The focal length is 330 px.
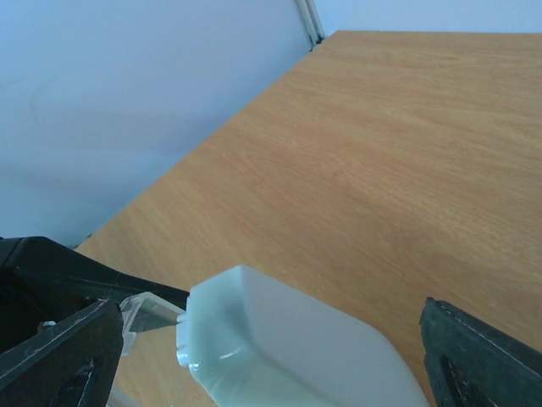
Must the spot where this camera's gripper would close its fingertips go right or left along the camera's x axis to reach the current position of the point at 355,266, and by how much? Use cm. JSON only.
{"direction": "right", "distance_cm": 8.6}

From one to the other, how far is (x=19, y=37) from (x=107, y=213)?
0.325 m

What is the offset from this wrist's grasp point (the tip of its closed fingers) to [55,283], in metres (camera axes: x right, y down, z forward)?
(-0.093, 0.002, 0.048)

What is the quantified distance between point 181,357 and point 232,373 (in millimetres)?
23

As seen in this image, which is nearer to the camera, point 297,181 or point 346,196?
point 346,196

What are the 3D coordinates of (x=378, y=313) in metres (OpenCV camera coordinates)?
(0.096, 0.098, 0.291)

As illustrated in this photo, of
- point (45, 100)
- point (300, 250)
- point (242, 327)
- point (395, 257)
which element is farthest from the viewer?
point (45, 100)

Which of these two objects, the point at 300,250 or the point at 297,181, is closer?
the point at 300,250

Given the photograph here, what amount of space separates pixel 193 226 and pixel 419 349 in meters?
0.328

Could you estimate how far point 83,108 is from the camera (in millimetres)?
574

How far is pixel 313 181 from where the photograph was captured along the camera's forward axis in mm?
438

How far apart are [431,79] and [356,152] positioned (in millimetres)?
163

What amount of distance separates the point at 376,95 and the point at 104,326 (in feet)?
1.650

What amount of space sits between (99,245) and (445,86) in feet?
1.915

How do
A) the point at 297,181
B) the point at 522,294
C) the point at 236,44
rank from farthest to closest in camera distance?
the point at 236,44, the point at 297,181, the point at 522,294

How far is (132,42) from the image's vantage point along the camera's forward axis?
22.72 inches

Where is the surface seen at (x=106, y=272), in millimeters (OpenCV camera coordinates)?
(-73, 32, 149)

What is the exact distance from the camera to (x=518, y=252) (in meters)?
0.274

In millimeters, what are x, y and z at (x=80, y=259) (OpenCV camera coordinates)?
(-86, 27, 151)

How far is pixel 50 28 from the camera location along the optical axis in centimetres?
50.9

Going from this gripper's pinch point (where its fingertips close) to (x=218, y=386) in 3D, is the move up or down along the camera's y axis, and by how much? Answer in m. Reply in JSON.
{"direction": "down", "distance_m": 0.028}

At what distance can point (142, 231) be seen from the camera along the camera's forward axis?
1.736 feet

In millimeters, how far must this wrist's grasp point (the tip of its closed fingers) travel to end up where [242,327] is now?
19

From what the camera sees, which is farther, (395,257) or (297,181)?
(297,181)

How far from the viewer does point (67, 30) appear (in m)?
0.521

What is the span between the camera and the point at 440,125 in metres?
0.405

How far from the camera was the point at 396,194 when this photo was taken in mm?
366
